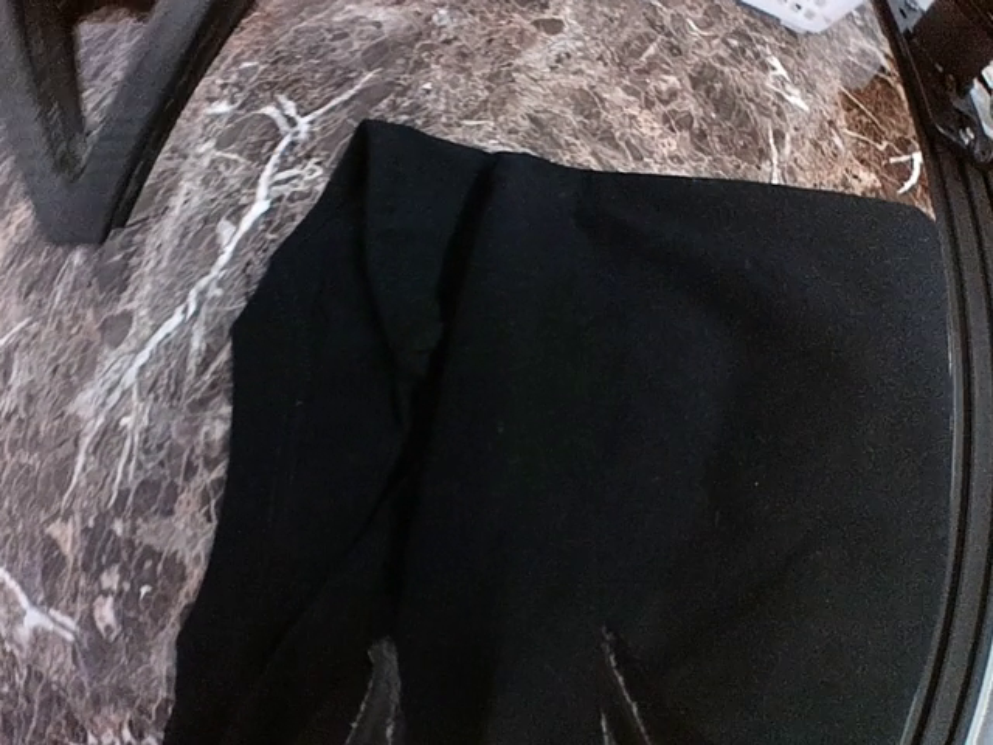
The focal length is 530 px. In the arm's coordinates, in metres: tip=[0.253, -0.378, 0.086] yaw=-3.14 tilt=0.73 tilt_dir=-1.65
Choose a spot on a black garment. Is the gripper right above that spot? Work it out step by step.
Black garment: at (553, 404)
Going straight down, the gripper lands at: (480, 614)
Offset right in the picture: about 0.023 m
Offset up in the picture: about 0.065 m
Picture right, in the arm's axes = (cos(yaw), sin(yaw)) = (cos(-3.14), sin(-3.14)) = (-1.000, -0.002)
Picture up, in the arm's axes = (-sin(yaw), cos(yaw)) = (0.002, -1.000)
Move = offset right * picture right + offset up * picture up = 0.023 * (-1.000, -0.002) + 0.065 * (0.002, -1.000) = (-0.023, -0.065) m
Goal = tip + move = (0.253, -0.378) + (-0.023, -0.065) = (0.230, -0.443) m
Length of the move = sqrt((-0.023)^2 + (-0.065)^2) = 0.069 m
Lined up (within 0.02 m)? 0.069 >= 0.02, so no
